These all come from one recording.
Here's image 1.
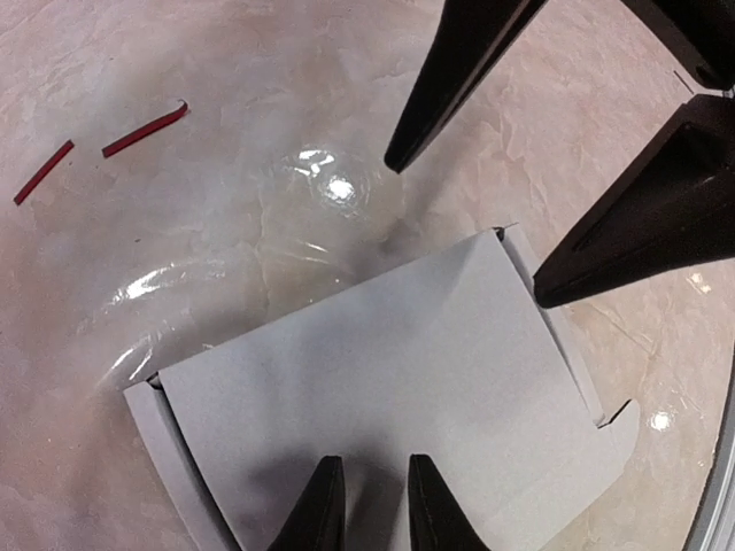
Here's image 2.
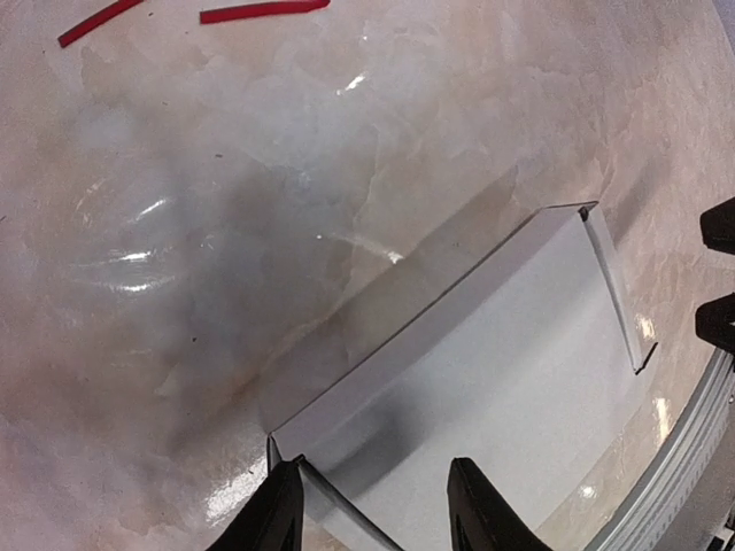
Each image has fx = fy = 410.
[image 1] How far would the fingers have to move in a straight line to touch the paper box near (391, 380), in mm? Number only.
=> 28
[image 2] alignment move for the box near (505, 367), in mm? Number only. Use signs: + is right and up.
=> (40, 12)
